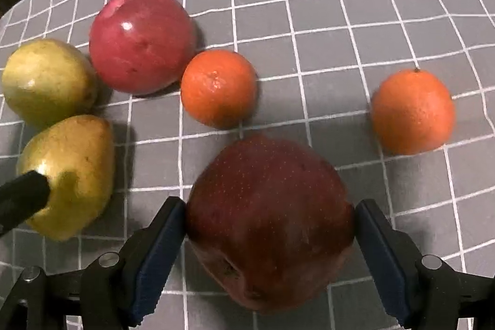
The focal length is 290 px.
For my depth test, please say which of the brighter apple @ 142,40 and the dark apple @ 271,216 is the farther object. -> The brighter apple is more distant.
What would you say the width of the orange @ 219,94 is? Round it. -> 4 cm
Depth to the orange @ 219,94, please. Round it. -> About 15 cm.
